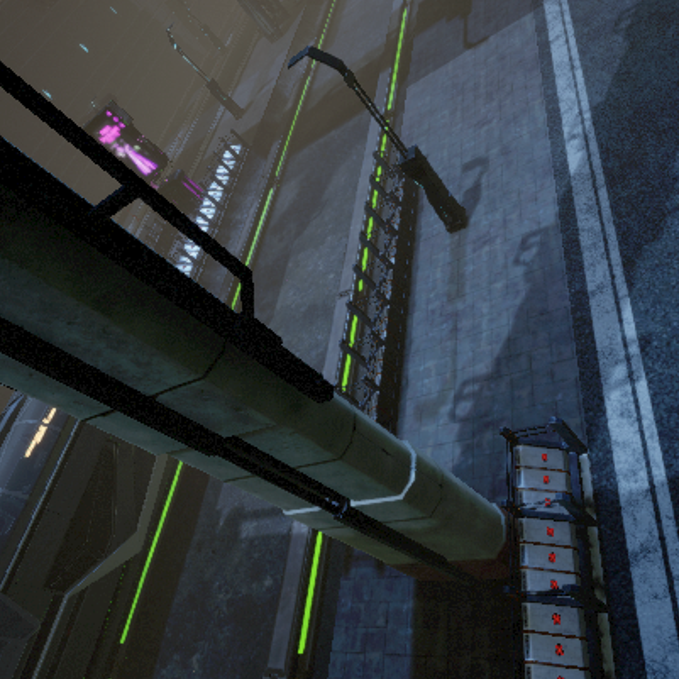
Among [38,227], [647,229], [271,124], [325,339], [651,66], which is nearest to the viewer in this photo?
[38,227]

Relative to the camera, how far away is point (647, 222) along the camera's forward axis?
34.2 feet

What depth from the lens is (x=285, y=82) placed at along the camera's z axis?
32503 millimetres

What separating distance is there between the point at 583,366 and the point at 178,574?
1239cm

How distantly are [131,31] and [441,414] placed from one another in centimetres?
4631

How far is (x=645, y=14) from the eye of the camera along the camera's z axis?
1394cm

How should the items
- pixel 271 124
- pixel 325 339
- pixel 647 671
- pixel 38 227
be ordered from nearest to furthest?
1. pixel 38 227
2. pixel 647 671
3. pixel 325 339
4. pixel 271 124

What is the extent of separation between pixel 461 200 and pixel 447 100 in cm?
548

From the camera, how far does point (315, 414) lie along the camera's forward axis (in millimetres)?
5318

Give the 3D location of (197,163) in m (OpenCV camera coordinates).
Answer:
(-8.37, -10.54, 33.20)

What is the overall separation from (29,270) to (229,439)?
267 cm

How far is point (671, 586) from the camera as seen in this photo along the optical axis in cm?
707

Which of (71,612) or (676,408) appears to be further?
(71,612)

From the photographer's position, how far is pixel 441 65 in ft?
65.2

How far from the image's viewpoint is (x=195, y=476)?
57.9 ft

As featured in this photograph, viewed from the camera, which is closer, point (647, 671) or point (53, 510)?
point (647, 671)

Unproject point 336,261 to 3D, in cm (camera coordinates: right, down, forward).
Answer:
(-4, -275, 1927)

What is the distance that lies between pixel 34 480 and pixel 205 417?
13.3 m

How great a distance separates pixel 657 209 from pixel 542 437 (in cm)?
524

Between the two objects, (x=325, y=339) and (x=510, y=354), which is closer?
(x=510, y=354)

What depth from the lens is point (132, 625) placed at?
1535 centimetres

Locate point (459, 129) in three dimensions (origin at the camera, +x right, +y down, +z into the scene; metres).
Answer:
(3.80, -6.53, 16.71)

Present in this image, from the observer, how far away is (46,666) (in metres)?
12.5
